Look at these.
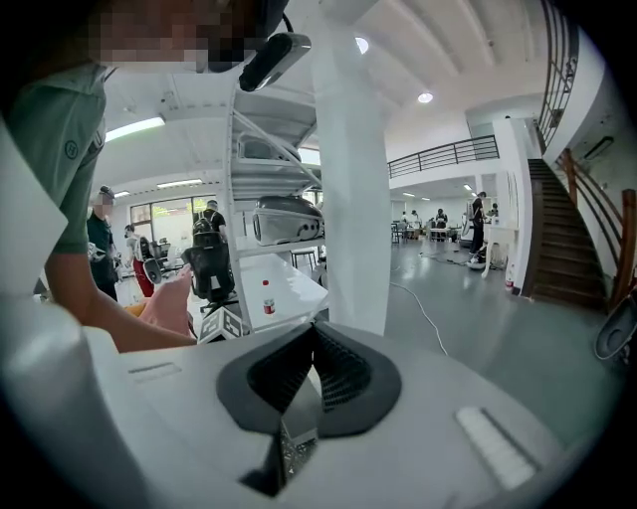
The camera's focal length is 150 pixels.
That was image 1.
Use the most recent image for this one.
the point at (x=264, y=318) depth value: 0.754 metres
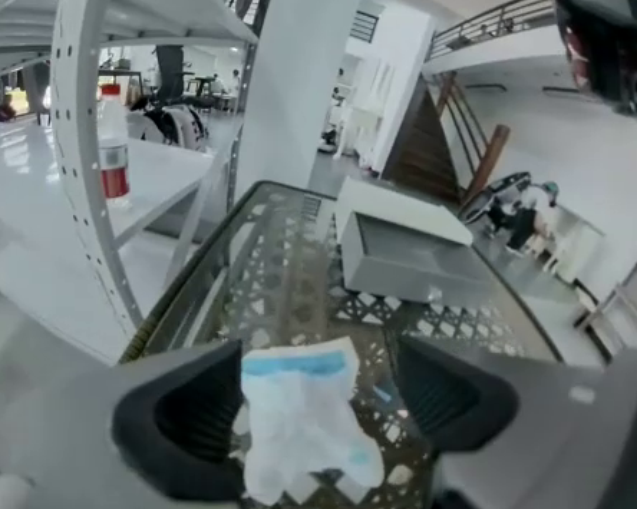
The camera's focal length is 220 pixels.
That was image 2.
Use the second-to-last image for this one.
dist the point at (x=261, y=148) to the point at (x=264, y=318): 0.894 metres
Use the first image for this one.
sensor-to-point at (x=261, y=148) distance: 0.652 metres
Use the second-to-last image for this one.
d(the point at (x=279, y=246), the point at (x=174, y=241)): 5.962 metres
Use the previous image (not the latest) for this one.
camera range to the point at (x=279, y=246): 0.676 metres
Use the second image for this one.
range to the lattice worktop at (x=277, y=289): 0.271 metres
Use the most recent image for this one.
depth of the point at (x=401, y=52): 2.057 metres
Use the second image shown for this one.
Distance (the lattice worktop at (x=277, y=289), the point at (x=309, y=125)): 0.438 metres
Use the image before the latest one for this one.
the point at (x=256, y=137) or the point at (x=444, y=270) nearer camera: the point at (x=256, y=137)
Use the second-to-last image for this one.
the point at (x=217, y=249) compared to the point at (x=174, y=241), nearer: the point at (x=217, y=249)
